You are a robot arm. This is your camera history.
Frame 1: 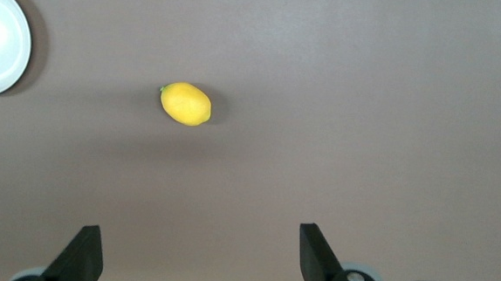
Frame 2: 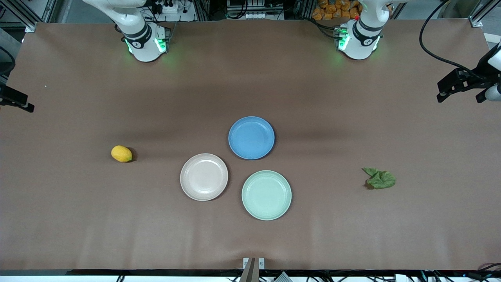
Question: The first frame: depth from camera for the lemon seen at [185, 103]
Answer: about 53.7 cm

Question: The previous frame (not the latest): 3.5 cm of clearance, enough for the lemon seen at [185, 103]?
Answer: no

